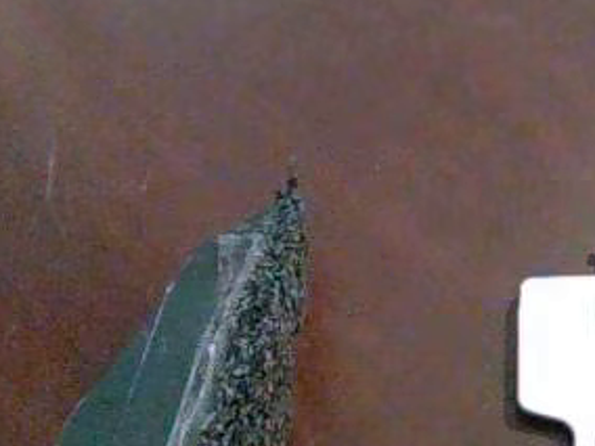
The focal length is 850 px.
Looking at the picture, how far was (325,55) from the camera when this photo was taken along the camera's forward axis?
0.478 ft

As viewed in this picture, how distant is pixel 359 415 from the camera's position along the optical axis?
0.358 feet

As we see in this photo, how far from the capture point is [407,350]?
0.11 meters

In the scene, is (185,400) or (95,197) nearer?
(185,400)

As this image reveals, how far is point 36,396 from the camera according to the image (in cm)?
11.9

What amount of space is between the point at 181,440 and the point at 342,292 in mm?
48

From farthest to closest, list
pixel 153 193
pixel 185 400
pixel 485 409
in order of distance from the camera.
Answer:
1. pixel 153 193
2. pixel 485 409
3. pixel 185 400

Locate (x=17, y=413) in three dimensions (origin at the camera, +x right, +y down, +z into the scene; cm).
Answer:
(-3.5, 2.4, 11.8)

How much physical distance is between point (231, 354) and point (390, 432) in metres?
0.03

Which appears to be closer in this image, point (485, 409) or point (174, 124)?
point (485, 409)

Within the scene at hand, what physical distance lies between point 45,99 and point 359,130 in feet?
0.18

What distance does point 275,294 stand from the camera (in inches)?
3.77

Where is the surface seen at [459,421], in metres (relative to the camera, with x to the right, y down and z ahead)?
(0.020, 0.025, 0.107)

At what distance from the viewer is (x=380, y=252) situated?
12.1 cm

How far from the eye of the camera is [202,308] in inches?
3.40

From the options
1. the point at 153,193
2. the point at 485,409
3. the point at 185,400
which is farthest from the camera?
the point at 153,193

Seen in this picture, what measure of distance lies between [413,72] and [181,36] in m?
0.04

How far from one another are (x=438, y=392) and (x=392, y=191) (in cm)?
3.2

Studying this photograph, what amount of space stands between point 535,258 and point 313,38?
2.27 inches

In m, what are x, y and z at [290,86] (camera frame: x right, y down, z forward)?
(-0.001, -0.023, 0.143)

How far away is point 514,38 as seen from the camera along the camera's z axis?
0.14m

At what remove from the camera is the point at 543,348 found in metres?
0.11
